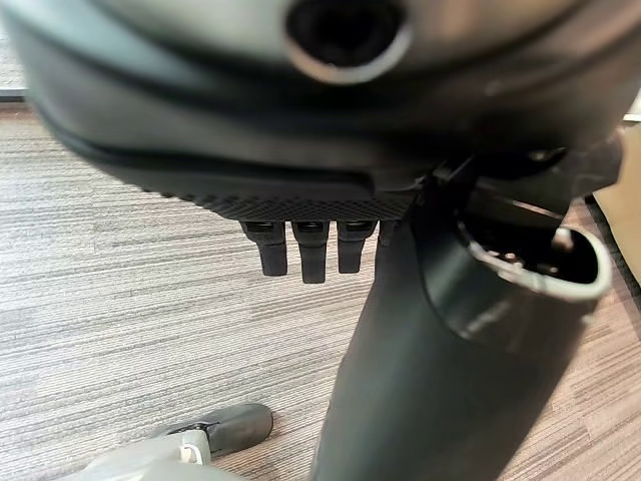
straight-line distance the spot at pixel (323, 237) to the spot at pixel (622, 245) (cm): 131
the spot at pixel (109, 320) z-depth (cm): 52
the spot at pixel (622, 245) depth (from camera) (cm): 102
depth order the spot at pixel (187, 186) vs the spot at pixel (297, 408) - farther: spot at pixel (297, 408)
